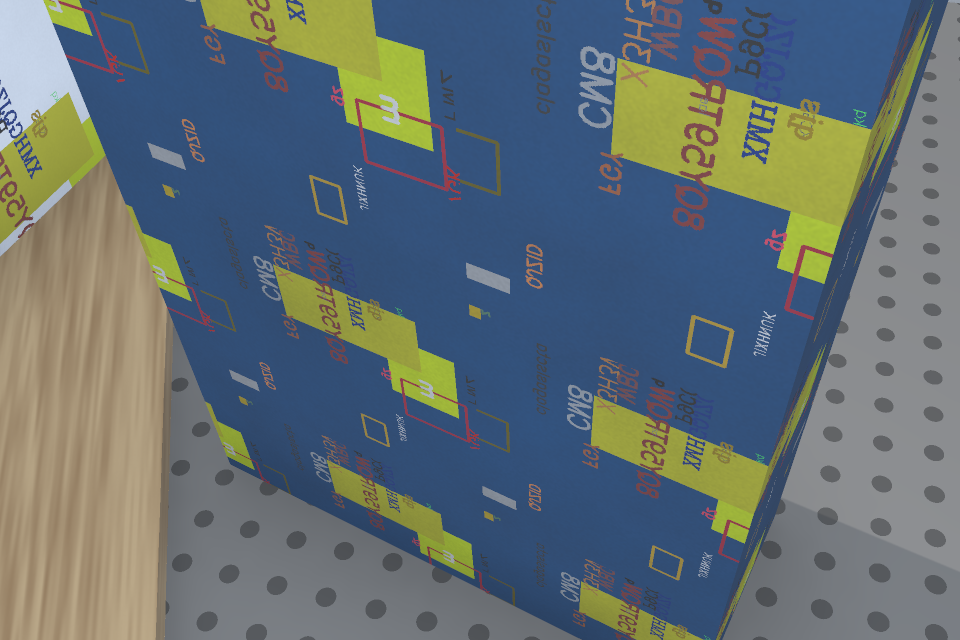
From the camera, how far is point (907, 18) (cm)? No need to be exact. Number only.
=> 12
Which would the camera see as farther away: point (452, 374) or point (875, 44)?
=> point (452, 374)
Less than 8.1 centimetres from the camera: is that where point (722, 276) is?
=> no
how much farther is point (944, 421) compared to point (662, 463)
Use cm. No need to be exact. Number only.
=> 12
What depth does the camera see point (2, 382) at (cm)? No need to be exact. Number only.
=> 33
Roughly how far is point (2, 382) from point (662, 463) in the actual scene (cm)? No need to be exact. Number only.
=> 23
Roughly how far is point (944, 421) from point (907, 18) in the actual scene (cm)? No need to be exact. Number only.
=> 23
